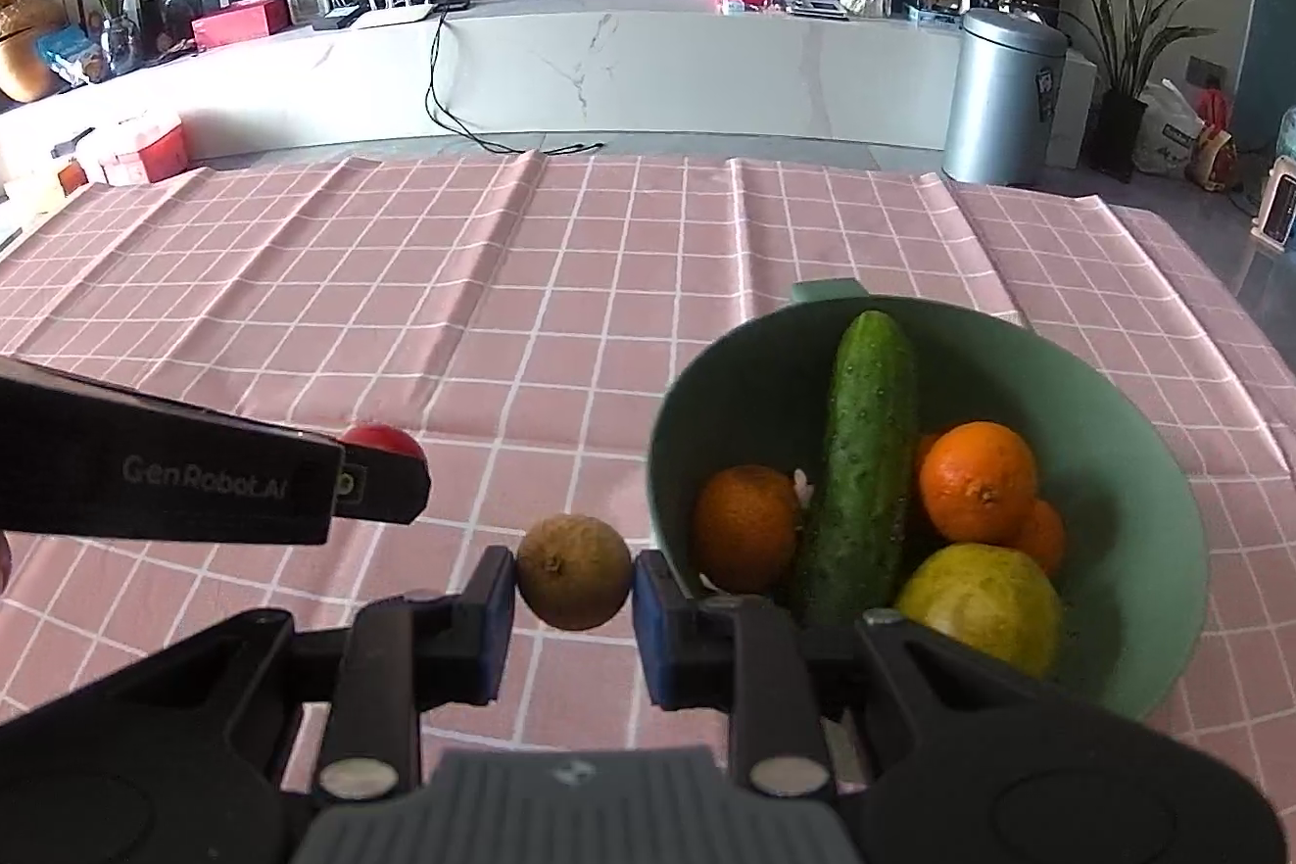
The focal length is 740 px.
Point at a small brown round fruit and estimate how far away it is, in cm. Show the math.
Position in the image: (575, 571)
Opposite edges: (574, 514), (574, 631)
Size in pixels = 631 - 514 = 117 px
Real size ≈ 2.3 cm
Distance = focal length * real size / size in pixels = 740 * 2.3 / 117 = 14.5 cm
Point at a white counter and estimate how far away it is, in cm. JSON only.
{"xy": [686, 67], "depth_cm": 158.1}
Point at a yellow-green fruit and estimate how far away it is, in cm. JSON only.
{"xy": [984, 605], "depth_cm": 18.9}
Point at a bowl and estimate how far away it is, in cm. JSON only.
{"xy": [1176, 507], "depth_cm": 18.9}
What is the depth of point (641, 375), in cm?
37.5
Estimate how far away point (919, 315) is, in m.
0.275
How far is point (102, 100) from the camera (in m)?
1.730
